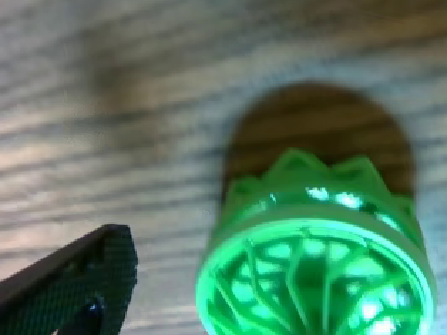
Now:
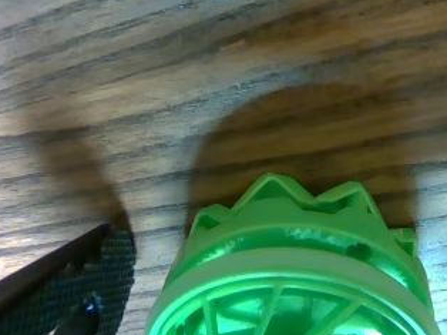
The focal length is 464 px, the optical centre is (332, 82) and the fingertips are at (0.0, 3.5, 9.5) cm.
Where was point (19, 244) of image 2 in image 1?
[82, 211]
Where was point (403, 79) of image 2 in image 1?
[403, 72]
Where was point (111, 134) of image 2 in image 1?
[164, 117]
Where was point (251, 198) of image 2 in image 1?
[277, 169]
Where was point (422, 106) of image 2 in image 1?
[418, 95]
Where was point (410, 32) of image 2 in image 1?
[408, 33]
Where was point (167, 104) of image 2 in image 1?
[210, 92]
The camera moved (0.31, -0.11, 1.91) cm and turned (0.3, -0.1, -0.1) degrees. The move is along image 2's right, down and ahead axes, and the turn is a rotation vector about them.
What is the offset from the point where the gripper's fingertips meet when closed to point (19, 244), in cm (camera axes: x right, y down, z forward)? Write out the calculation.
Same point in image 1: (82, 211)
Lens distortion: small
With the camera's turn undone = (82, 211) rotated by (-0.3, 0.1, 0.1) degrees = (82, 213)
Disparity in x = 82 - 19 = 63 px
Pixels from centre = 82 - 332 = -250 px
Depth = (focal length * move right - pixels from centre * move ahead) / disparity = (464 * 0.31 - (-250) * 1.91) / 63 = (143.84 - (-477.5)) / 63 = 621.34 / 63 = 9.9 cm
Right of the camera ≈ -6.8 cm
Down from the camera ≈ 3.5 cm
Offset = (right, down, depth) - fingertips = (-6.8, 3.5, 9.9) - (0.0, 3.5, 9.5) = (-6.8, 0.0, 0.4) cm
Is that point where the fingertips would close? no
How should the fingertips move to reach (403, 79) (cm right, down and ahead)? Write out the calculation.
Same point in image 1: (403, 72)
Lens distortion: small
With the camera's turn undone = (403, 72) rotated by (-0.3, 0.1, 0.1) degrees = (404, 75)
Disparity in y = 75 - 79 = -4 px, too small to triangulate
Depth ≈ 8.1 cm
Right of the camera = (x - centre x) * depth / focal length = (403 - 332) * 8.1 / 464 = 1.2 cm
Down from the camera = (y - centre y) * depth / focal length = (79 - 82) * 8.1 / 464 = -0.1 cm
Offset = (right, down, depth) - fingertips = (1.2, -0.1, 8.1) - (0.0, 3.5, 9.5) = (1.2, -3.6, -1.4) cm
Is that point where the fingertips would close? no
